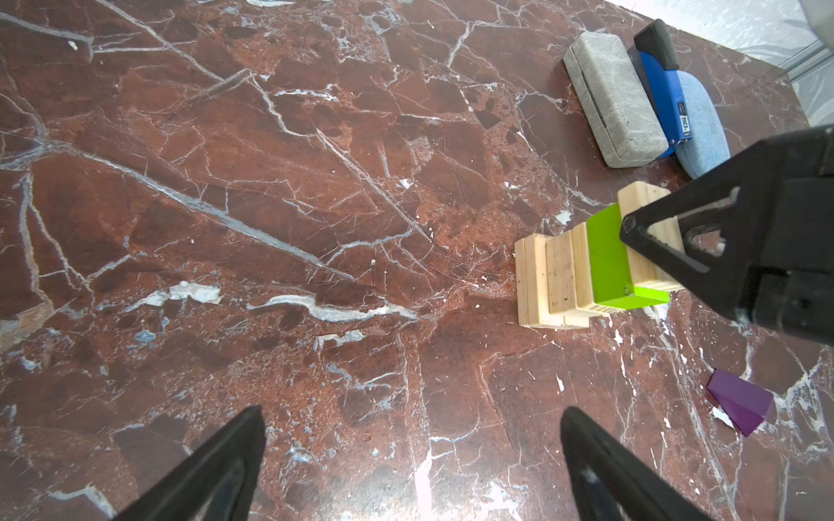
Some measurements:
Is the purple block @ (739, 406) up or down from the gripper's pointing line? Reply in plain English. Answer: You'd move down.
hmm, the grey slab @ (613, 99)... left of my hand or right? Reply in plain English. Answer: It's right for the grey slab @ (613, 99).
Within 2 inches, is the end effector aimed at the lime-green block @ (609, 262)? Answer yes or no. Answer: no
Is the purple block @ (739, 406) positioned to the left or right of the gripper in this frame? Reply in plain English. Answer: Right for the purple block @ (739, 406).
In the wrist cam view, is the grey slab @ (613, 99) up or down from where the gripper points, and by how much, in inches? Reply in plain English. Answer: Should be 3.6 inches up.
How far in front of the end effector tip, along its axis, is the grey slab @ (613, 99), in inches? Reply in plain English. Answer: 12.3 inches forward.
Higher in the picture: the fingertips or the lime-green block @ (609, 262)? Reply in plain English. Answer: In the picture, the lime-green block @ (609, 262) appears higher than the fingertips.
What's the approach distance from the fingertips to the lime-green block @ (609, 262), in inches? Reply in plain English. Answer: 4.3 inches in the pointing direction.
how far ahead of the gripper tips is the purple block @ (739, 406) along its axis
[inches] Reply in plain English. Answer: Around 5.1 inches to go.
